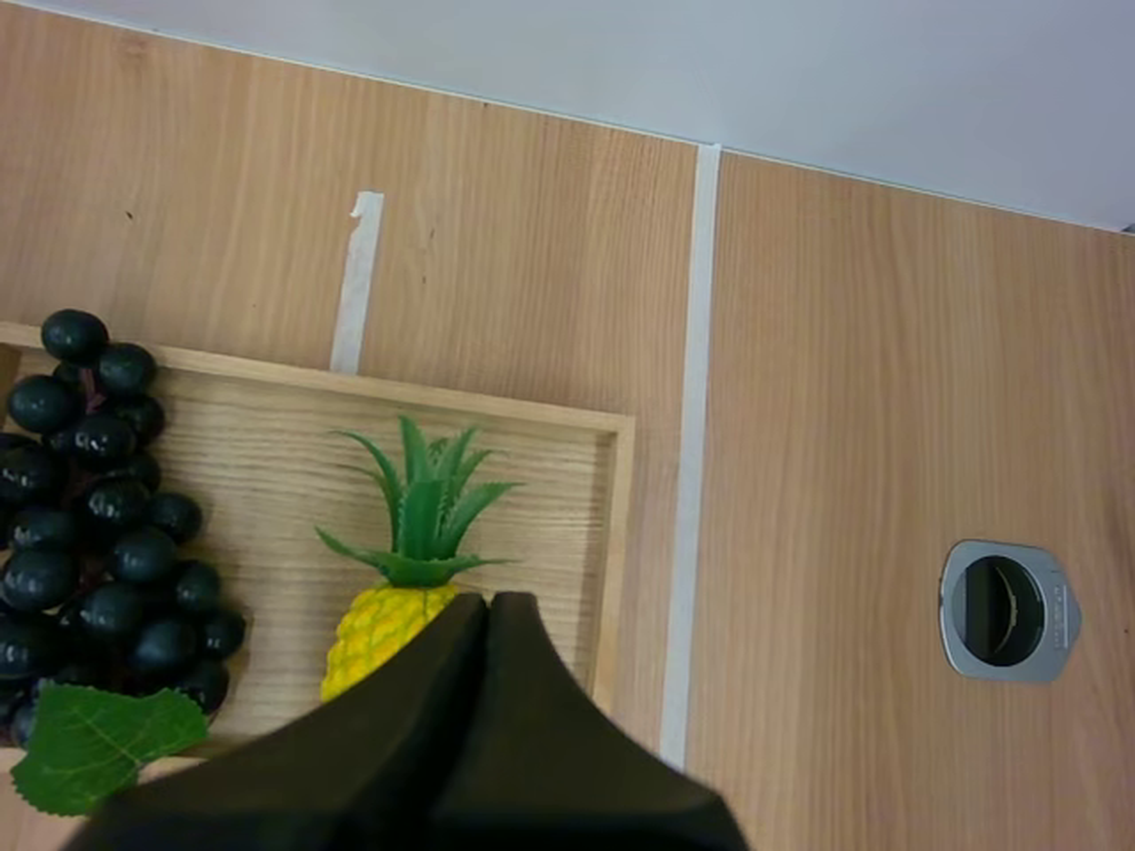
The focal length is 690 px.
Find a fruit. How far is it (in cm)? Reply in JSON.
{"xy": [174, 513], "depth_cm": 26.1}
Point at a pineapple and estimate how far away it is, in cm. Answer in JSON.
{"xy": [431, 506], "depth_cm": 23.8}
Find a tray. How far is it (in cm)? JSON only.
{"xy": [250, 444], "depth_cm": 29.0}
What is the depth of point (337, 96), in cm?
32.9
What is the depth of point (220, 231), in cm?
30.9
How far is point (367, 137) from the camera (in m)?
0.329
